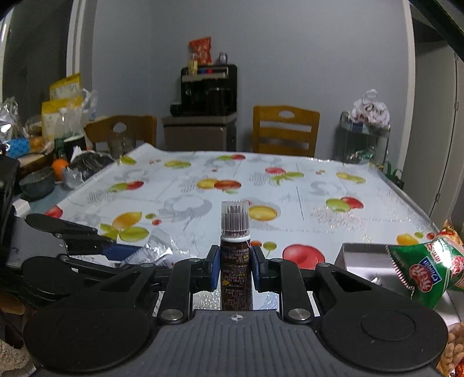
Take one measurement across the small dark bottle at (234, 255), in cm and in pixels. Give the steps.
Actual size ≈ 1.7 cm
Opposite edges: (220, 256), (250, 255)
Size in pixels = sqrt((250 - 220)^2 + (256 - 255)^2) = 30 px
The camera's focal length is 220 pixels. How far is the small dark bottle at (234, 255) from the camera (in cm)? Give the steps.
Distance = focal length * actual size / size in pixels = 220 * 1.7 / 30 = 12.5 cm
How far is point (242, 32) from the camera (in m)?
1.21
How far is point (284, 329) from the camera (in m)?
0.05
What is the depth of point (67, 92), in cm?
76.4
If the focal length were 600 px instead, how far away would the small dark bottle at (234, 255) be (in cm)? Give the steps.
Distance = focal length * actual size / size in pixels = 600 * 1.7 / 30 = 34.0 cm
